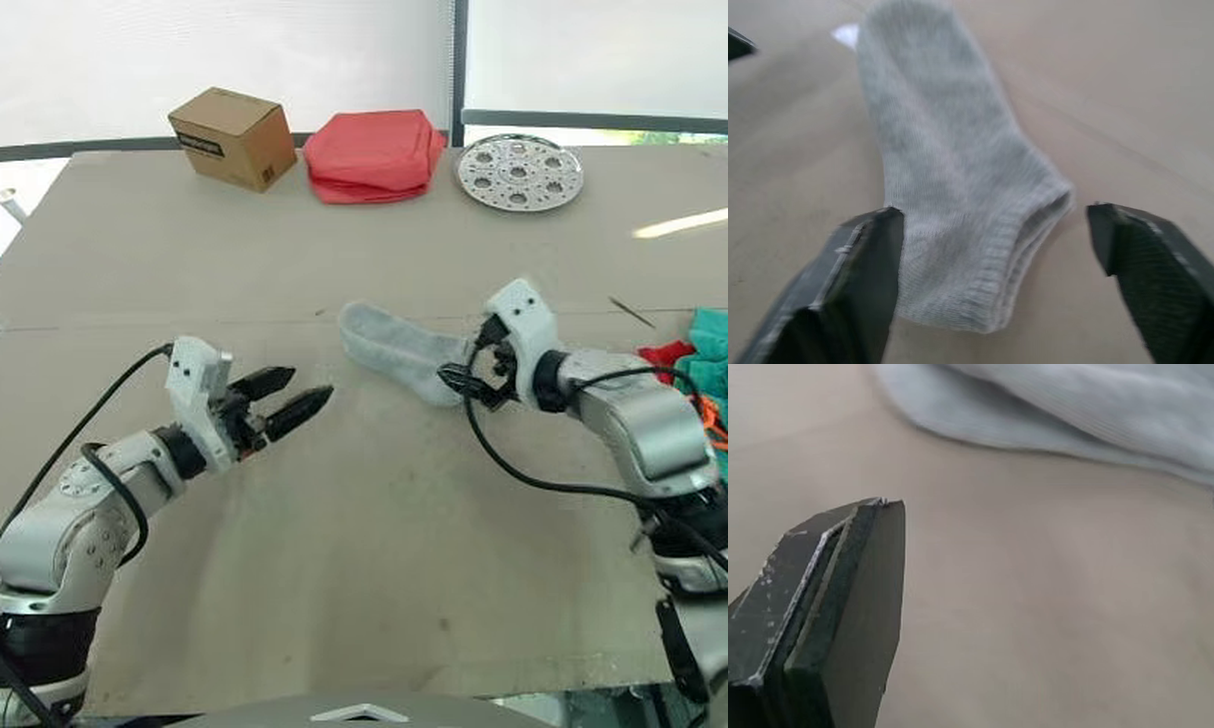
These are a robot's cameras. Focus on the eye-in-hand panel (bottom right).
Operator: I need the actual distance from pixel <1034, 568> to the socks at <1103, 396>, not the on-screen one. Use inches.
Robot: About 3.0 inches.
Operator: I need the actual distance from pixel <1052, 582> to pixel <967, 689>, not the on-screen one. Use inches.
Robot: About 1.6 inches.
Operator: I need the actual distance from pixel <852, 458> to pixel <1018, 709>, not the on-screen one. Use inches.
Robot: About 3.4 inches.
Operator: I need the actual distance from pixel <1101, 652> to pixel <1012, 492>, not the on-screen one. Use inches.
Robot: About 2.2 inches.
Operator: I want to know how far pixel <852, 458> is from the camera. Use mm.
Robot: Somewhere near 165 millimetres.
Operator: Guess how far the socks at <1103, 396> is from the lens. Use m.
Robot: 0.190 metres.
